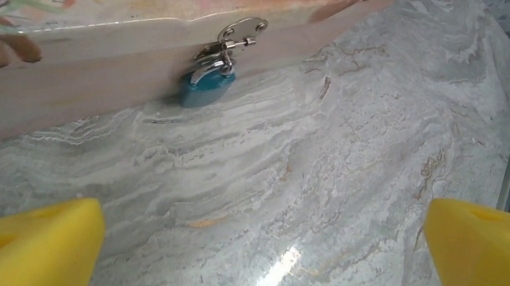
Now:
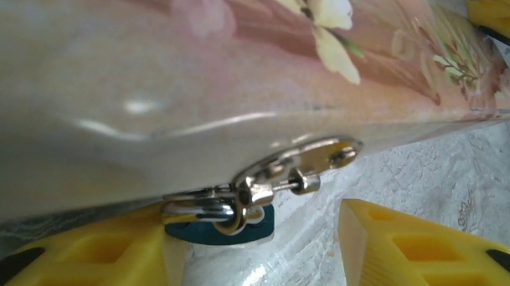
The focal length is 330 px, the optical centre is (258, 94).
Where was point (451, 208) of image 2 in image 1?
[415, 161]
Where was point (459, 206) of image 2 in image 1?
[425, 160]
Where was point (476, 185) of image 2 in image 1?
[450, 145]
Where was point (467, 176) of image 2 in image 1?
[441, 137]
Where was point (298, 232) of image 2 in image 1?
[255, 161]
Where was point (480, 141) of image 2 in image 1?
[465, 109]
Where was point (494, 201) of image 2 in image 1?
[471, 160]
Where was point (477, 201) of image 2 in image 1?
[449, 158]
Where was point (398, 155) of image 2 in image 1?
[360, 115]
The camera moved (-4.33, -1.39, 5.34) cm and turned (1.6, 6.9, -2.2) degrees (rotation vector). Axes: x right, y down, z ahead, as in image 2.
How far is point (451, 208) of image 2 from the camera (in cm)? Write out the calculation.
Match in image 1: (415, 161)
Lens distortion: small
Without the rotation = (415, 161) rotated by (-1.6, -6.9, 2.2) degrees = (367, 172)
Parallax in x = 367 - 451 = -84 px
Pixels from centre = 367 - 258 = 109 px
Depth = (focal length * move right - pixels from centre * move ahead) / parallax = (330 * (-4.33) - 109 * 5.34) / (-84) = (-1428.9 - 582.06) / (-84) = -2010.96 / (-84) = 23.9 cm
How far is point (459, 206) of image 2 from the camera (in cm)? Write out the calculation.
Match in image 1: (425, 160)
Lens distortion: small
Without the rotation = (425, 160) rotated by (-1.6, -6.9, 2.2) degrees = (376, 171)
Parallax in x = 376 - 459 = -83 px
Pixels from centre = 376 - 258 = 118 px
Depth = (focal length * move right - pixels from centre * move ahead) / parallax = (330 * (-4.33) - 118 * 5.34) / (-83) = (-1428.9 - 630.12) / (-83) = -2059.02 / (-83) = 24.8 cm
